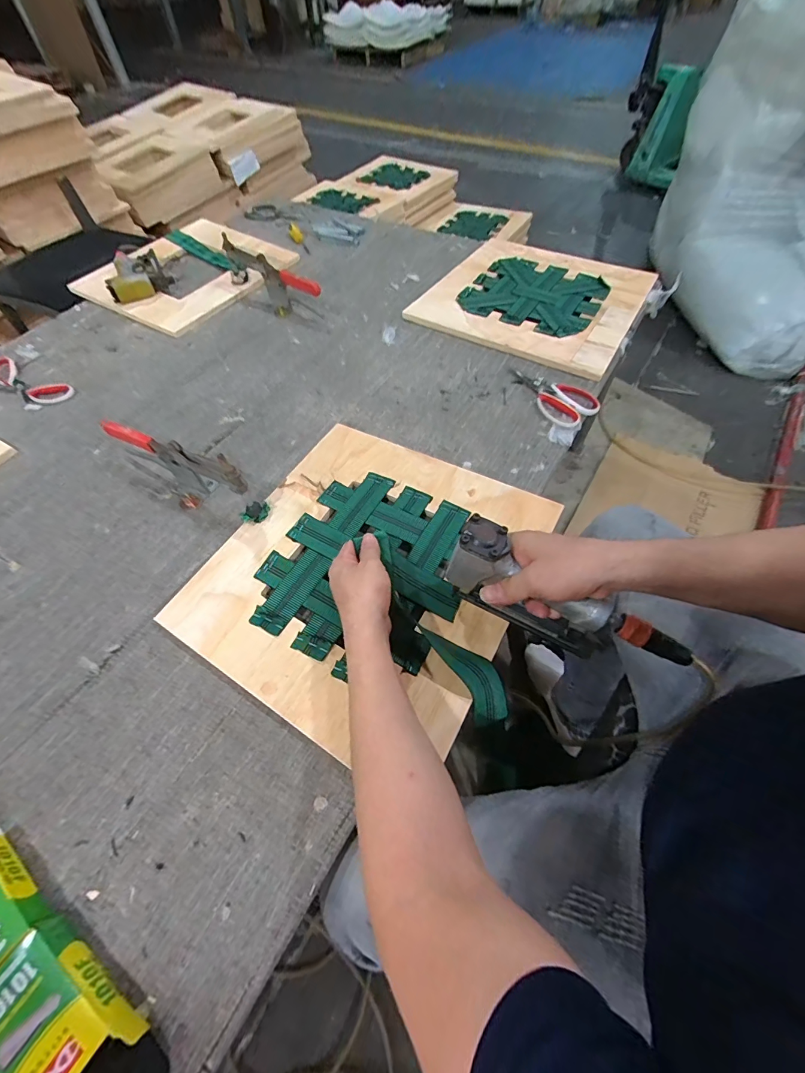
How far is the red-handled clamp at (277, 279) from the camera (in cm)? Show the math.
Endpoints: (222, 241), (320, 295)
True size ≈ 25.2 cm
Size in the image = √((320 - 222)² + (295 - 241)²) = 112 px
Focal length ≈ 410 px
Distance = focal length × true size / size in the image = 410 × 25.2 / 112 = 92.2 cm
